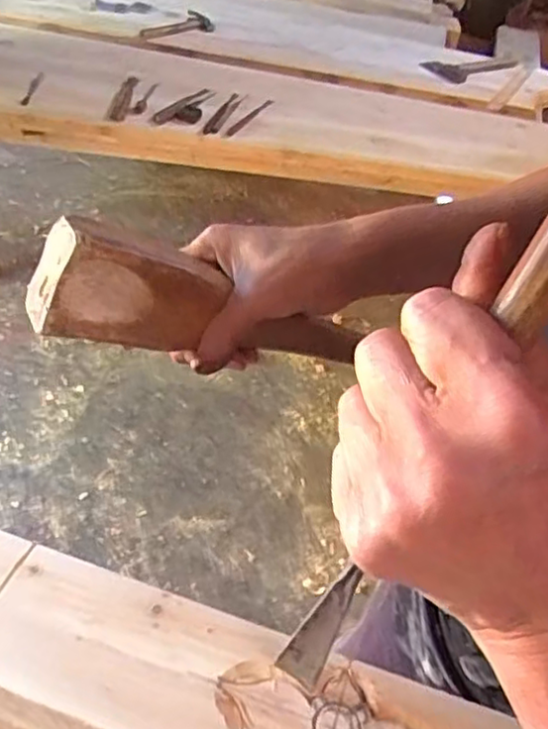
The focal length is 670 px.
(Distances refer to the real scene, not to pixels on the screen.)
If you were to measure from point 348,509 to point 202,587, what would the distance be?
133.7 cm

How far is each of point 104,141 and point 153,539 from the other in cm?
99.5

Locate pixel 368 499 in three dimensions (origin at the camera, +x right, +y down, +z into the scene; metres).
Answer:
(0.031, 0.044, 0.221)

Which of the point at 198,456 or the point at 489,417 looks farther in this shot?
the point at 198,456

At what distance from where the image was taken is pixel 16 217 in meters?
2.448

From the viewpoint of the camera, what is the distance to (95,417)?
176.5cm

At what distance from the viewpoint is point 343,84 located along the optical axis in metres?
2.164

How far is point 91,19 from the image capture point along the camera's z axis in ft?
7.455

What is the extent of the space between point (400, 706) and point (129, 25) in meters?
2.480

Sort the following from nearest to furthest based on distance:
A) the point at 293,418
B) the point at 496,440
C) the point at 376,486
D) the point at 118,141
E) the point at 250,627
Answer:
the point at 496,440, the point at 376,486, the point at 250,627, the point at 118,141, the point at 293,418

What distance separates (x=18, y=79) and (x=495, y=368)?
1919mm

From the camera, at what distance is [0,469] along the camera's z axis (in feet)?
5.338

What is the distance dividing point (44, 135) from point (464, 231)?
1.509 metres

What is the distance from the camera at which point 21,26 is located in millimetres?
2080

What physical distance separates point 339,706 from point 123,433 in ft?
5.028

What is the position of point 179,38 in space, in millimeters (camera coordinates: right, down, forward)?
(-319, -1107, 2224)

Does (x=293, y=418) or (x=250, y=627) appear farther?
(x=293, y=418)

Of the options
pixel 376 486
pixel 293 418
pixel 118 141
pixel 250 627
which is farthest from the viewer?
pixel 293 418

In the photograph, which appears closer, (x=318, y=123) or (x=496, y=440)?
(x=496, y=440)

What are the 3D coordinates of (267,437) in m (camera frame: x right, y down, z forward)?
(-0.018, 0.193, 1.786)

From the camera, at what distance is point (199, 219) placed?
269.6cm

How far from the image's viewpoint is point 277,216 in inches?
109.12

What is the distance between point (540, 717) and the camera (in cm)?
22.5
